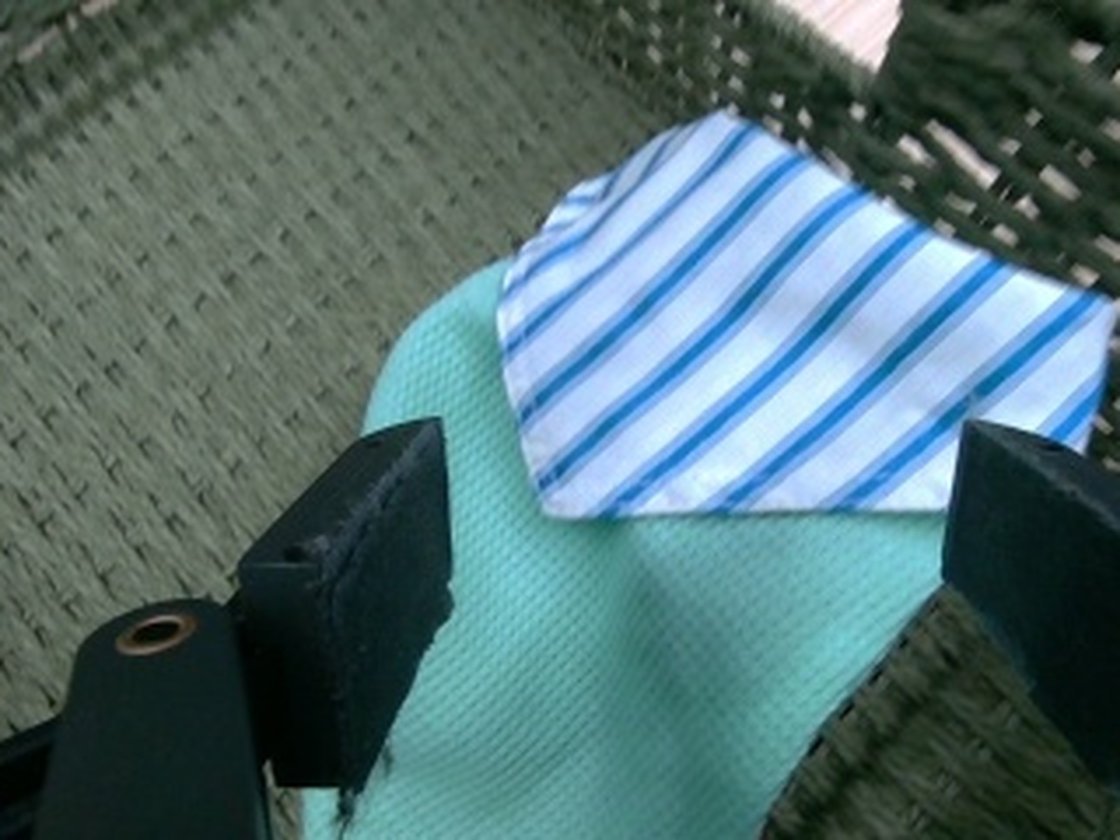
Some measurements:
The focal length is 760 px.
The real-world width of the blue-and-white striped cloth at (785, 362) is close to 6.6 cm.
The mint green cloth at (645, 684) and the blue-and-white striped cloth at (785, 362) sit about 6.8 cm from each other.
The true length of the blue-and-white striped cloth at (785, 362), not its pixel size, is 11.7 cm.
The mint green cloth at (645, 684) appears at a camera distance of 14.9 cm.
